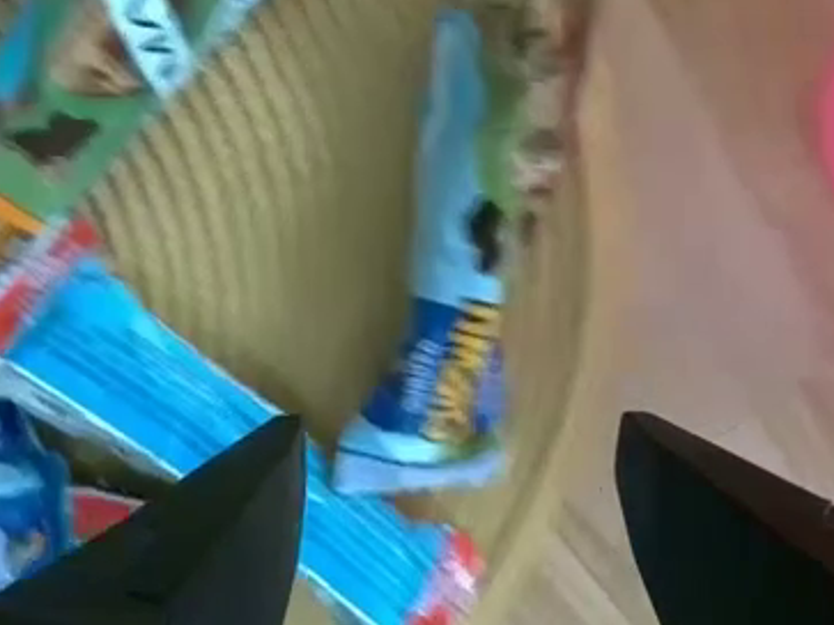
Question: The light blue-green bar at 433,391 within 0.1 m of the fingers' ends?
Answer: Yes

